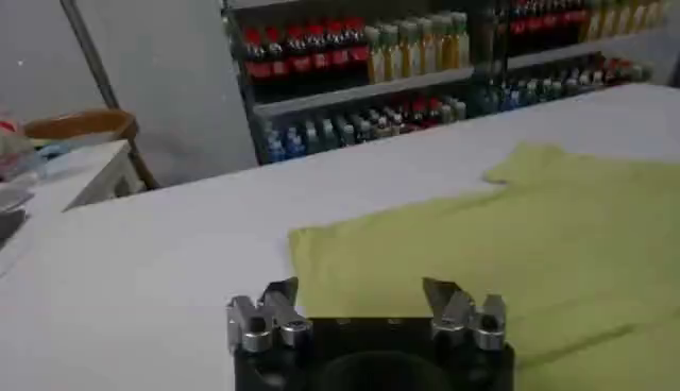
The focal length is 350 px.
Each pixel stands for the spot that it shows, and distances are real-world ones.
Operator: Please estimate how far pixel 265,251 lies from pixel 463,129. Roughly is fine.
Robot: Close to 0.46 metres.
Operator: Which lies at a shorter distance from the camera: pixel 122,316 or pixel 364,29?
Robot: Pixel 122,316 is the nearer one.
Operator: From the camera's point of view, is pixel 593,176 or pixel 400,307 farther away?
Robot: Pixel 593,176 is further.
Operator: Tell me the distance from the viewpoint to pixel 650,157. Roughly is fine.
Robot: Depth: 0.48 metres.
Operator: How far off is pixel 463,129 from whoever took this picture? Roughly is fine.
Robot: It's 0.67 metres away.
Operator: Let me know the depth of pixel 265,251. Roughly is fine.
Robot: Maybe 0.41 metres.
